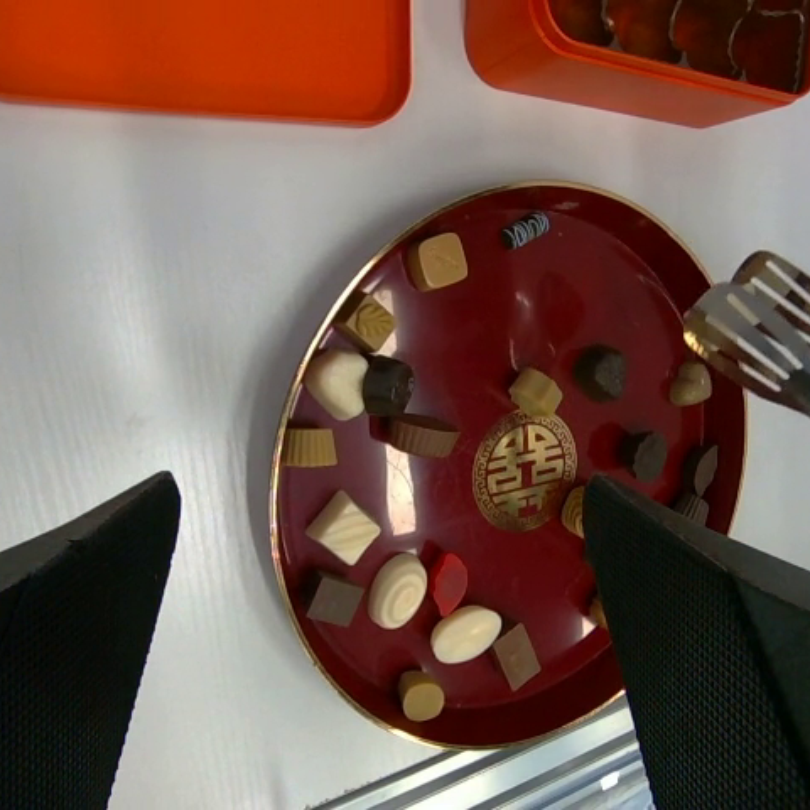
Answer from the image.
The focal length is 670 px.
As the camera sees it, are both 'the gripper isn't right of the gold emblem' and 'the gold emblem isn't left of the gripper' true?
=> Yes.
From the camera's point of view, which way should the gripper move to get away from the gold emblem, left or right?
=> Left.
